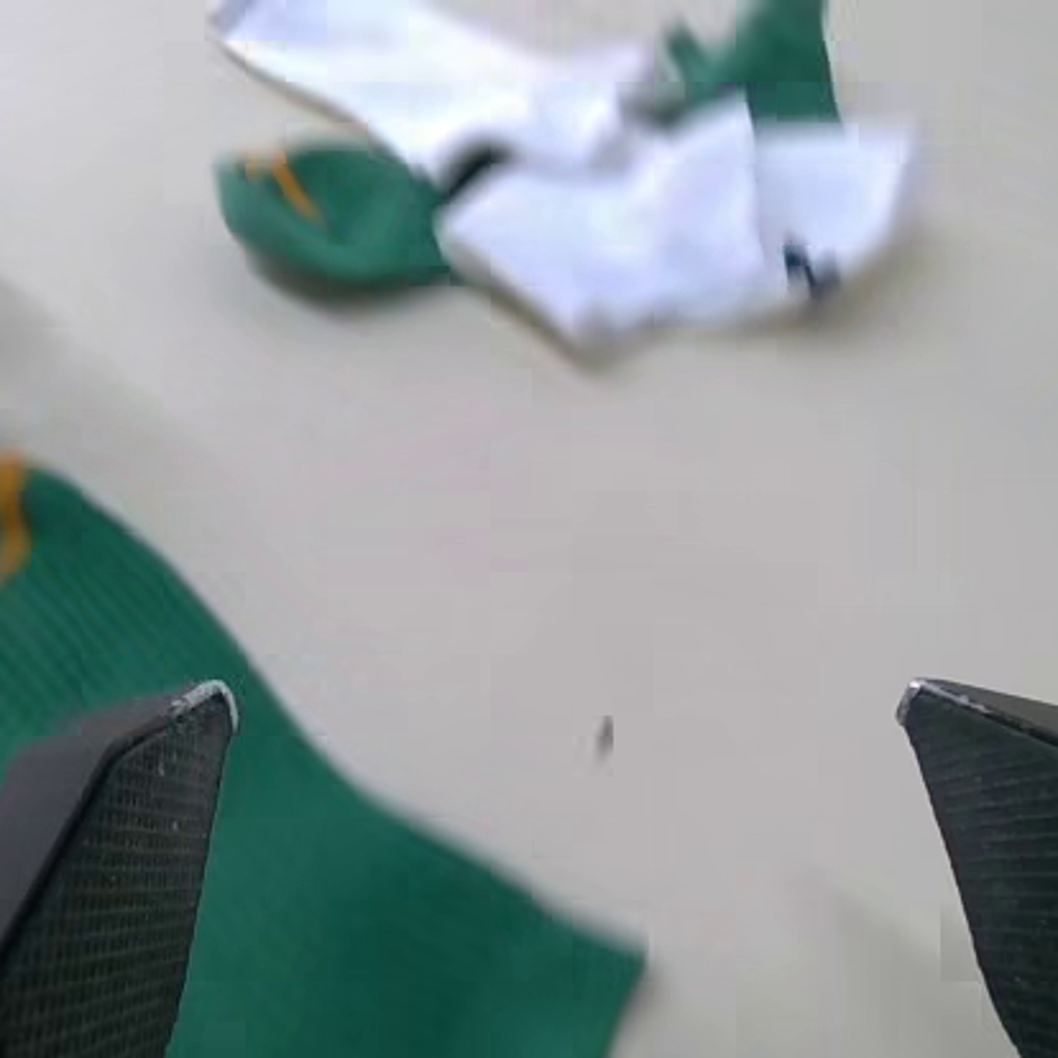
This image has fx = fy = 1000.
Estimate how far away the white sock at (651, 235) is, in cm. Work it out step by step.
Physical size: about 12.5 cm
Edge pixels: (490, 284), (914, 158)
Size in the image = sqrt((914 - 490)^2 + (284 - 158)^2) = 442 px
Depth = focal length * physical size / size in the image = 1000 * 12.5 / 442 = 28.3 cm
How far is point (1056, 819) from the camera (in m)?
0.08
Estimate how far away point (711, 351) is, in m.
0.27
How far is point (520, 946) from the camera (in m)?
0.16
